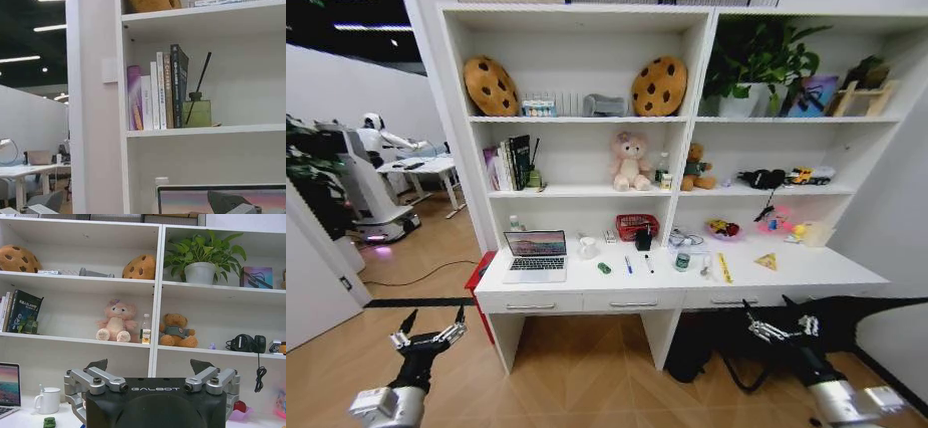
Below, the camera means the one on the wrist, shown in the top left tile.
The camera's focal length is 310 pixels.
- point 273,4 distance from viewpoint: 877 millimetres
- point 87,38 z-depth: 1190 millimetres
- point 194,163 or the laptop at 188,203 in front: the laptop at 188,203
- depth of point 216,99: 1104 millimetres
- depth of point 284,160: 1061 millimetres
- measured depth of point 112,82: 1160 millimetres
